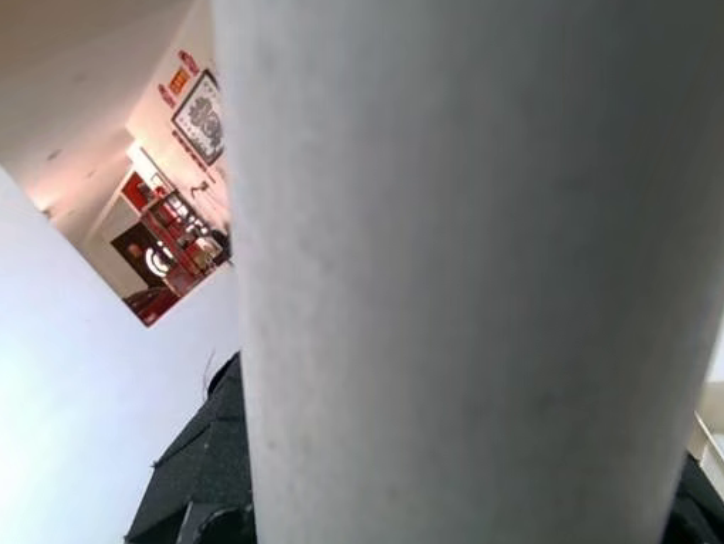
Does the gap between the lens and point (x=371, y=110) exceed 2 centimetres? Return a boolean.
True

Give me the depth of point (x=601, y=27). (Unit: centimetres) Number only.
3.8

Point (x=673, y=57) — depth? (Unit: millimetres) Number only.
39

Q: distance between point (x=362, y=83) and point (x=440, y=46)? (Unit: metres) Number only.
0.006

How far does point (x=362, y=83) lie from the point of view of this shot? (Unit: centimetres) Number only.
4.1

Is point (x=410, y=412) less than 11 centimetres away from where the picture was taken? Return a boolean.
True

